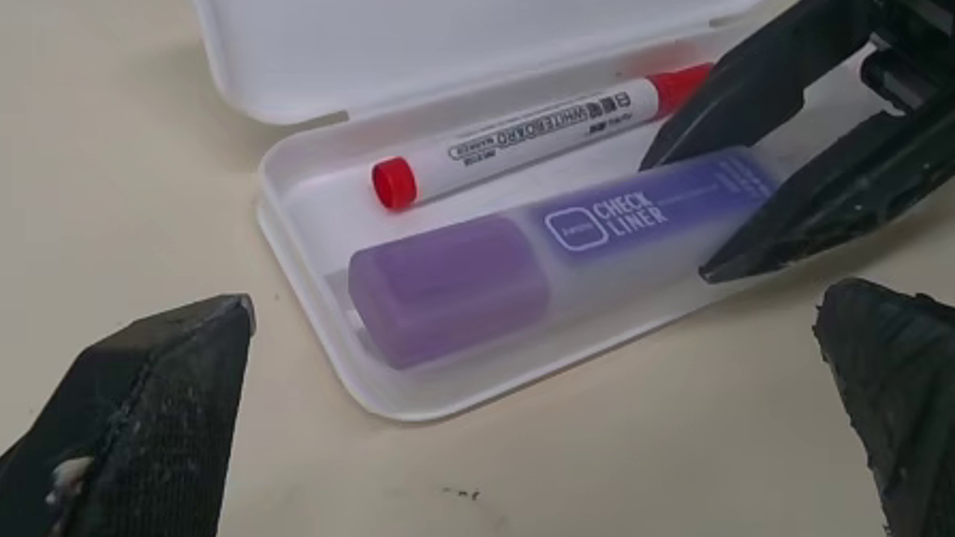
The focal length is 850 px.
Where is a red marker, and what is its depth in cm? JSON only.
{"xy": [443, 165], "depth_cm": 24.1}
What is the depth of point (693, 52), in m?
0.297
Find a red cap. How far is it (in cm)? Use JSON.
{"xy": [396, 187], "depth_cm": 22.8}
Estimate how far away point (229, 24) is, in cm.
22.4
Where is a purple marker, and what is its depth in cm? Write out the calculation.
Pixel: (439, 294)
Endpoints: (555, 199), (588, 314)
Size in the image = sqrt((588 - 555)^2 + (314 - 199)^2) = 120 px
True size: about 2.8 cm
Distance from the camera = focal length * true size / size in the image = 850 * 2.8 / 120 = 19.8 cm
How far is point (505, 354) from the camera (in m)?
0.207
